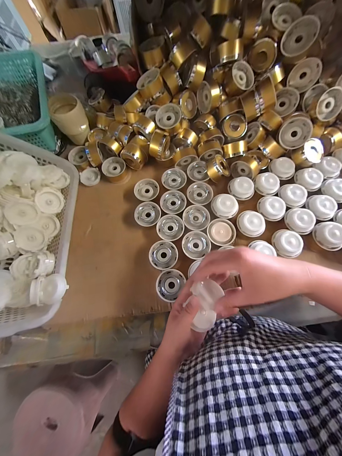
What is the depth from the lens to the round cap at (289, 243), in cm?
35.9
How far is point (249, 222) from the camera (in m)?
0.371
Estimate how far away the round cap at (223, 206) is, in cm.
39.0
